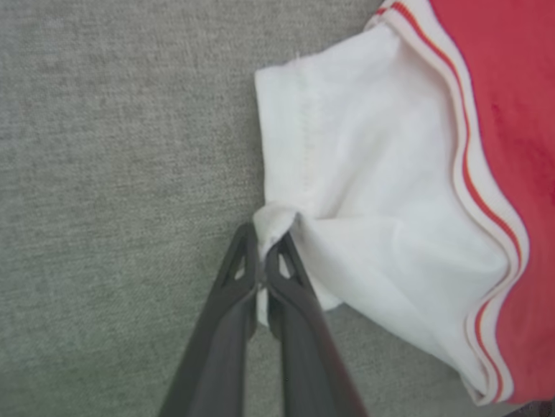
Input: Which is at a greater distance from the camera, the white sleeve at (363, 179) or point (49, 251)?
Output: white sleeve at (363, 179)
